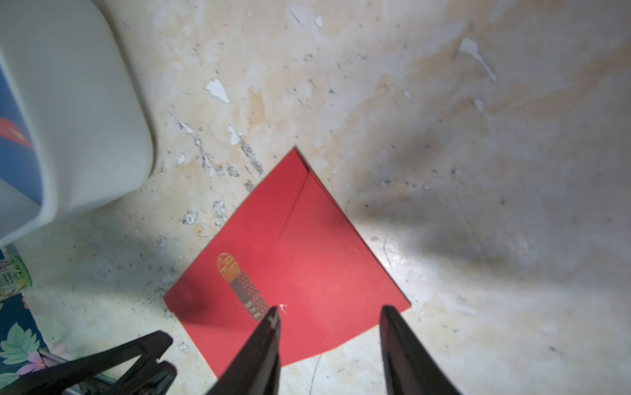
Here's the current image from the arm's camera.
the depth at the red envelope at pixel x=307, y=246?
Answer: 145 mm
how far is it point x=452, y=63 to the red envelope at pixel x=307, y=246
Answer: 117 mm
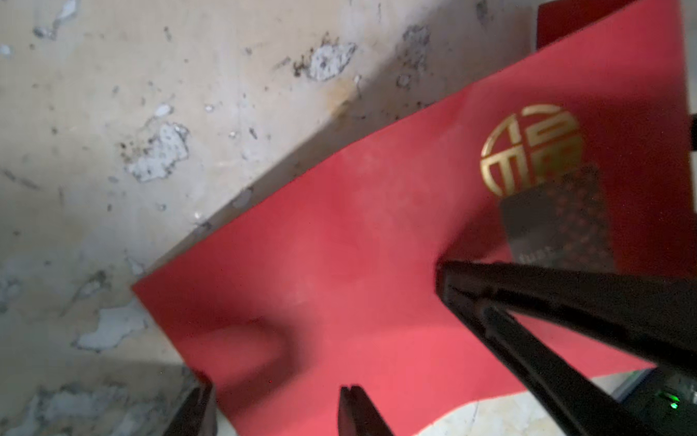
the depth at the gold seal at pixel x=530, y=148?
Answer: 119 mm
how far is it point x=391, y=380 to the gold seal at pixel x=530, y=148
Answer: 85 mm
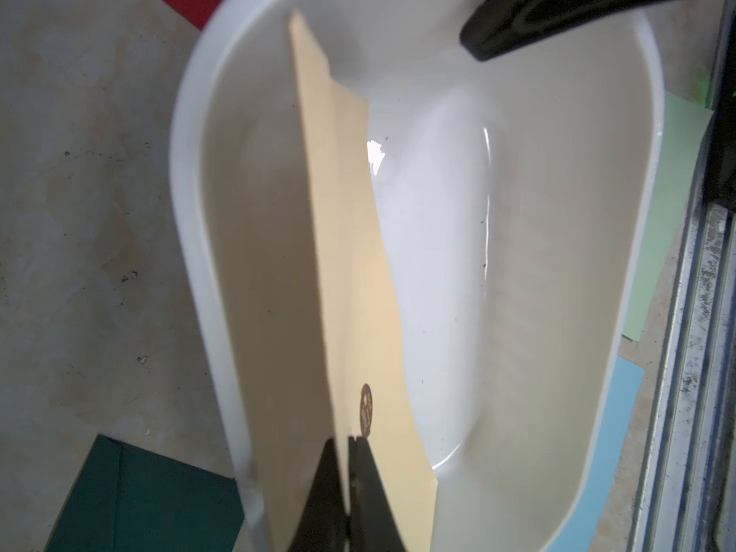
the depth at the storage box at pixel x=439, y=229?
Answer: 188 mm
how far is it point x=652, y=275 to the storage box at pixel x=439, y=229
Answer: 244 mm
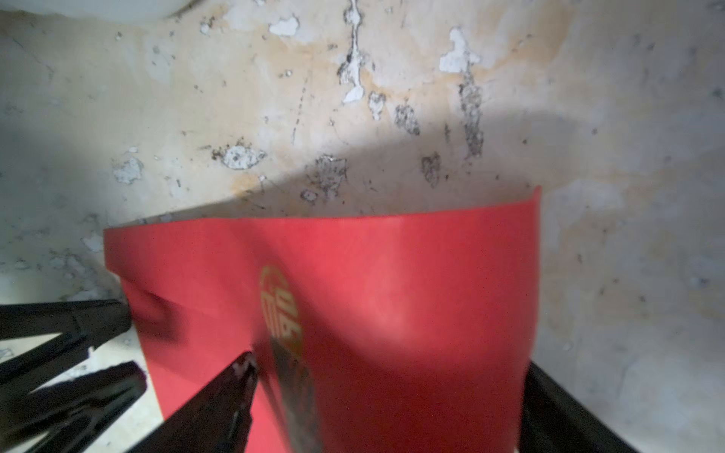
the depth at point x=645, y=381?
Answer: 86 mm
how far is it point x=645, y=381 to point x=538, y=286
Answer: 49 mm
